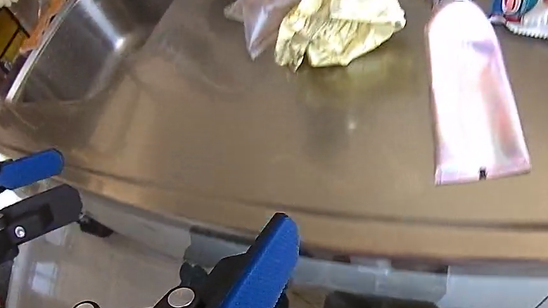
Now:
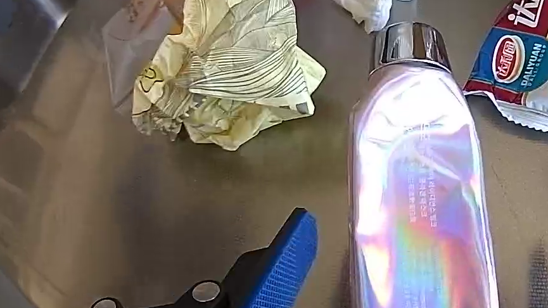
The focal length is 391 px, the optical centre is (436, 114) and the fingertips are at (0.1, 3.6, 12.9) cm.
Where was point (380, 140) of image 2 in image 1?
[439, 41]
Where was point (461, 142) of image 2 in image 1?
[488, 40]
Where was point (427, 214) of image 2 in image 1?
[473, 79]
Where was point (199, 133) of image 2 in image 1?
[320, 57]
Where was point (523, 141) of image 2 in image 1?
[524, 44]
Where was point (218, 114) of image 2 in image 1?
[338, 38]
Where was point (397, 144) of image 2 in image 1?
[451, 43]
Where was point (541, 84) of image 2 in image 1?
[531, 9]
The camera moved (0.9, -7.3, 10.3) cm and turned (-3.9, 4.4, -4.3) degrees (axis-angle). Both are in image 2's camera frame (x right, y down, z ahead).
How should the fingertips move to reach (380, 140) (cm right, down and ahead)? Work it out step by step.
In image 1: (439, 41)
Lens distortion: small
Without the rotation = (439, 41) rotated by (3.9, -4.4, 4.3) degrees = (415, 12)
Parallax in y = 12 - 140 = -128 px
Pixels from centre = 12 - 114 = -102 px
Depth = (focal length * move down - pixels from centre * move ahead) / parallax = (391 * (-7.3) - (-102) * 10.3) / (-128) = (-2854.3 - (-1050.6)) / (-128) = -1803.7 / (-128) = 14.1 cm
Right of the camera = (x - centre x) * depth / focal length = (380 - 436) * 14.1 / 391 = -2.0 cm
Down from the camera = (y - centre y) * depth / focal length = (140 - 114) * 14.1 / 391 = 0.9 cm
Offset = (right, down, depth) - fingertips = (-2.0, 0.9, 14.1) - (0.1, 3.6, 12.9) = (-2.1, -2.7, 1.2) cm
Between the fingers? no
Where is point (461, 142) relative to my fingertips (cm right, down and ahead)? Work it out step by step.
In image 1: (488, 40)
Lens distortion: small
Without the rotation = (488, 40) rotated by (3.9, -4.4, 4.3) degrees = (465, 16)
Parallax in y = 16 - 142 = -126 px
Pixels from centre = 16 - 114 = -98 px
Depth = (focal length * move down - pixels from centre * move ahead) / parallax = (391 * (-7.3) - (-98) * 10.3) / (-126) = (-2854.3 - (-1009.4)) / (-126) = -1844.9 / (-126) = 14.6 cm
Right of the camera = (x - centre x) * depth / focal length = (461 - 436) * 14.6 / 391 = 0.9 cm
Down from the camera = (y - centre y) * depth / focal length = (142 - 114) * 14.6 / 391 = 1.0 cm
Offset = (right, down, depth) - fingertips = (0.9, 1.0, 14.6) - (0.1, 3.6, 12.9) = (0.8, -2.6, 1.7) cm
Between the fingers? no
